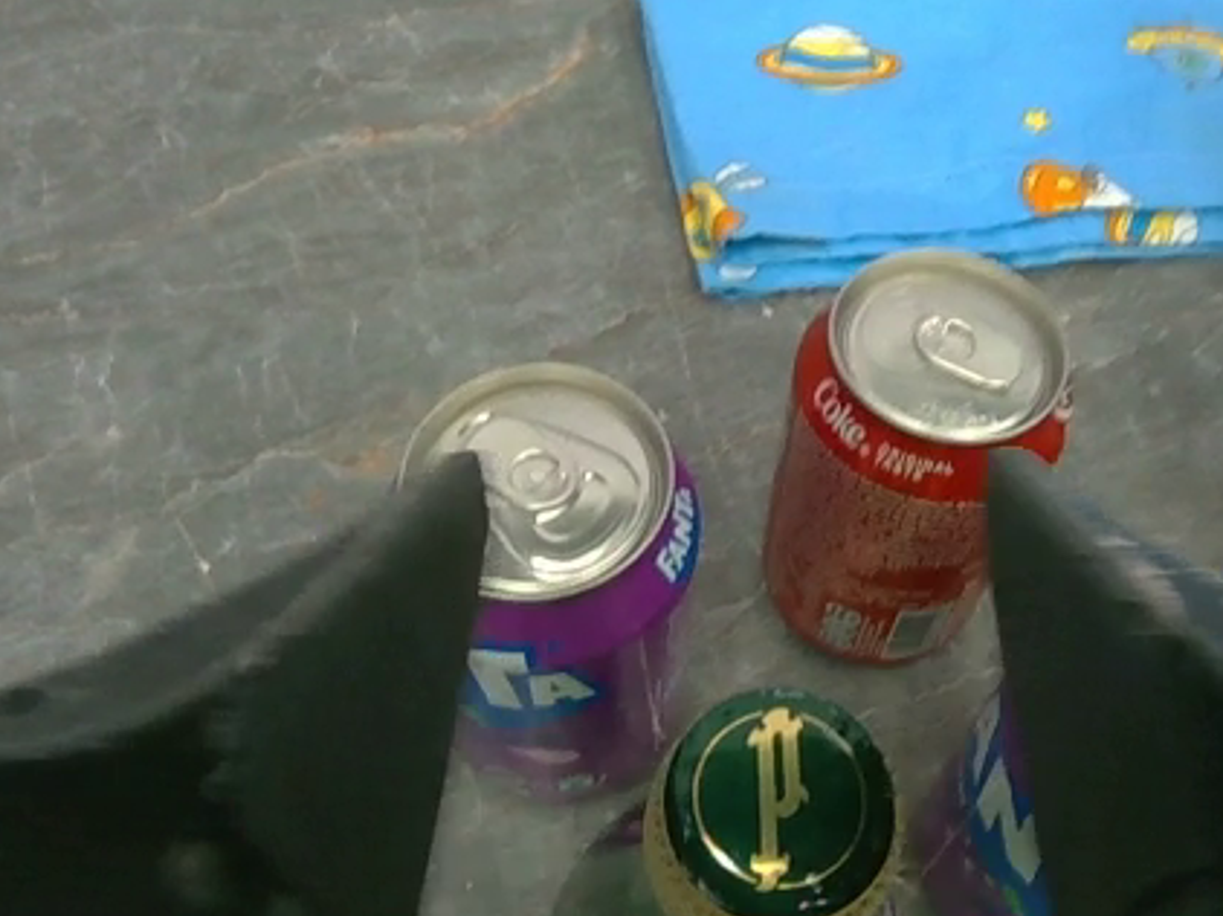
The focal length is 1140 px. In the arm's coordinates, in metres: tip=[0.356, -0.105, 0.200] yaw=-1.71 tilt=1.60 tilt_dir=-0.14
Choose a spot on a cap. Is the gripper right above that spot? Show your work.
Cap: pixel (775, 824)
Going straight down, the gripper lands at: (683, 880)
Error right in the picture ≈ 0.004 m
Error up in the picture ≈ -0.046 m (measured parallel to the ground, though from here the point appears above the landing spot)
Picture right, in the arm's axes = (cos(yaw), sin(yaw)) = (cos(-1.71), sin(-1.71)) = (-0.139, -0.990)
Picture up, in the arm's axes = (-sin(yaw), cos(yaw)) = (0.990, -0.139)
Move = error right × picture right + error up × picture up = 0.004 × (-0.139, -0.990) + (-0.046) × (0.990, -0.139) = (-0.046, 0.002) m
New position = tip + move = (0.356, -0.105) + (-0.046, 0.002) = (0.310, -0.103) m
Length of the move = √((-0.046)² + 0.002²) = 0.046 m
Lined up (within 0.02 m)? 0.046 ≥ 0.02, so no
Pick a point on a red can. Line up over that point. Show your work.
Red can: pixel (928, 369)
Going straight down, the gripper lands at: (683, 880)
Error right in the picture ≈ 0.047 m
Error up in the picture ≈ 0.073 m
Picture right, in the arm's axes = (cos(yaw), sin(yaw)) = (cos(-1.71), sin(-1.71)) = (-0.139, -0.990)
Picture up, in the arm's axes = (-sin(yaw), cos(yaw)) = (0.990, -0.139)
Move = error right × picture right + error up × picture up = 0.047 × (-0.139, -0.990) + 0.073 × (0.990, -0.139) = (0.066, -0.057) m
New position = tip + move = (0.356, -0.105) + (0.066, -0.057) = (0.422, -0.162) m
Length of the move = √(0.066² + (-0.057)²) = 0.087 m
Already lined up (within 0.02 m)? 0.087 ≥ 0.02, so no
